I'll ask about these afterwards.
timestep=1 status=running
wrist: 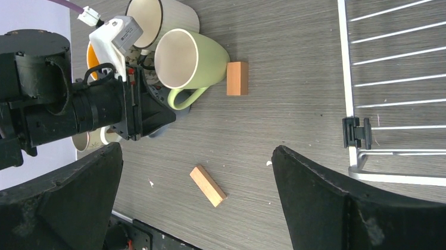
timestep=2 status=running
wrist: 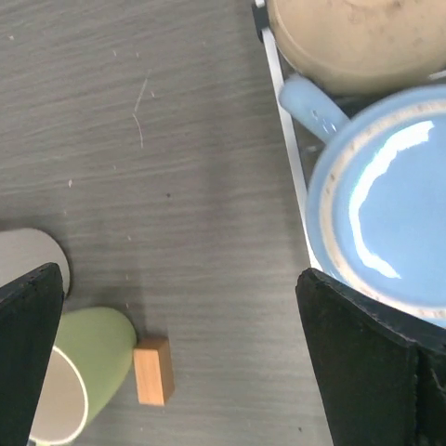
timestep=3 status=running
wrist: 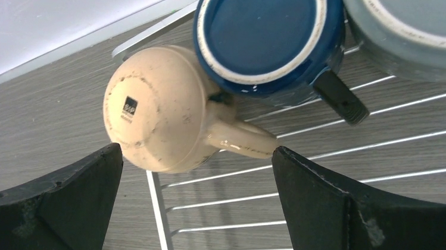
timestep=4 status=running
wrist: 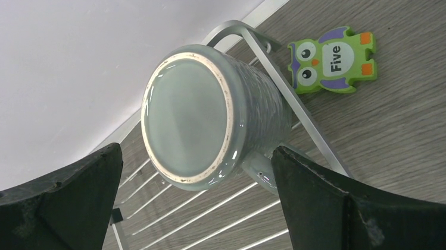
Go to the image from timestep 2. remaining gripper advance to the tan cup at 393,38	7.9 cm
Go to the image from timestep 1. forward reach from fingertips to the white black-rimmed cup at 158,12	29.1 cm
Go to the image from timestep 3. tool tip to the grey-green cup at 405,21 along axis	2.0 cm
